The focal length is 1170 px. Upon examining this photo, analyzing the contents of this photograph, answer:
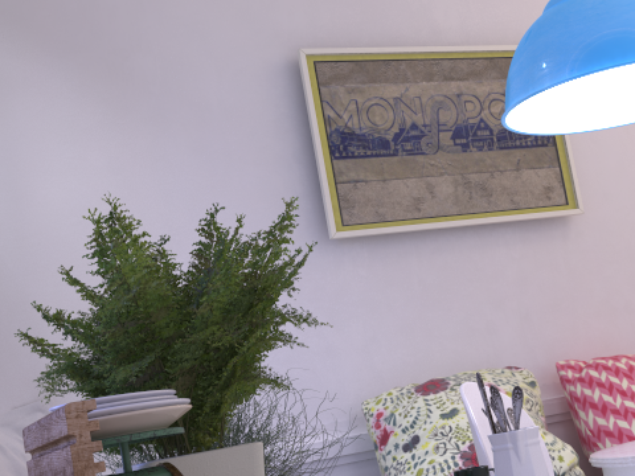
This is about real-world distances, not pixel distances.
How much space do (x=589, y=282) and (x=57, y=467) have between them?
3.20 m

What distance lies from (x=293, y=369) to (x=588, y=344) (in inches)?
43.3

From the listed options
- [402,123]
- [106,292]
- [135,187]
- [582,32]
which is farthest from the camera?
[402,123]

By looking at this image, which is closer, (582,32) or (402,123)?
(582,32)

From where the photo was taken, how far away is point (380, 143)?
12.7 feet

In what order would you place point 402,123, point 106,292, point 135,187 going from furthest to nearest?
point 402,123 > point 135,187 > point 106,292

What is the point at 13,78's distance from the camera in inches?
140

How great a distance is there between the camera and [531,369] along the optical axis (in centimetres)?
395

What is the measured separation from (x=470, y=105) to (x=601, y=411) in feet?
3.74

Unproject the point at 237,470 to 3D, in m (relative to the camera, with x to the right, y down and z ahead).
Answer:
(-0.10, 0.30, 1.51)

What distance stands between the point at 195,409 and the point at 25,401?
6.41 ft

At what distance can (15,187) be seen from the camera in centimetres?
348

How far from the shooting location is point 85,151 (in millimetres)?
3577

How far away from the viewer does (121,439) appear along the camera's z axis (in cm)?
132

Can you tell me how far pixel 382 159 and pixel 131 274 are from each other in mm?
2457

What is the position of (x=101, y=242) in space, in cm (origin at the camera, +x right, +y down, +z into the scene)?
(-25, 1, 141)

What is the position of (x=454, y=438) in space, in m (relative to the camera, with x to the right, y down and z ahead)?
(0.39, 0.58, 3.33)

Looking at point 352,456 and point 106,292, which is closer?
point 106,292

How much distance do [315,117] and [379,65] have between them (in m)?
0.31

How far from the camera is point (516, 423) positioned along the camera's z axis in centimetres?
141

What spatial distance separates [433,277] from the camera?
12.8 feet

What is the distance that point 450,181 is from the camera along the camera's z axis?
3921mm

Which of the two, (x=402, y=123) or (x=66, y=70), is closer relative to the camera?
(x=66, y=70)
